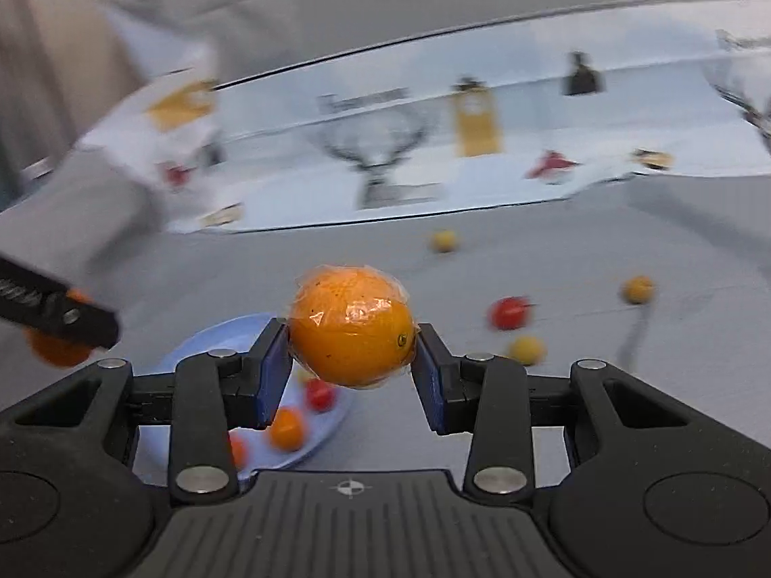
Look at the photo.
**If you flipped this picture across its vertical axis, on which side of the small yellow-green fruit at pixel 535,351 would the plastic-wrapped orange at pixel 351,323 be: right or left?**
right

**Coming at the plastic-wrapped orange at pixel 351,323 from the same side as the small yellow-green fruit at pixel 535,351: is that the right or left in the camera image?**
right

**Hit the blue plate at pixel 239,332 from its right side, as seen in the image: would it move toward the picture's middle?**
no

